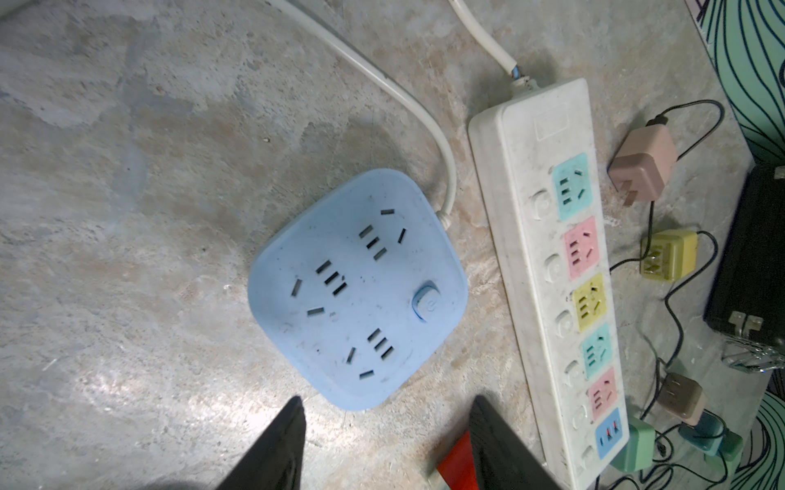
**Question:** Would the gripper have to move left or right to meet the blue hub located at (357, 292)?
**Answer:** left

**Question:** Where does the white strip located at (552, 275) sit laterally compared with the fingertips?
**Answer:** right: 11.2 centimeters

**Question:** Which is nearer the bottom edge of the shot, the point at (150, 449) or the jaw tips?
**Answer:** the point at (150, 449)

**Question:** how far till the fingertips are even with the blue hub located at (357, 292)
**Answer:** 4.6 centimeters

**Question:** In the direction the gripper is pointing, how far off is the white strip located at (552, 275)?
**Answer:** 9.6 centimeters

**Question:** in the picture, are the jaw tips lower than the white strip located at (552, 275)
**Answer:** yes

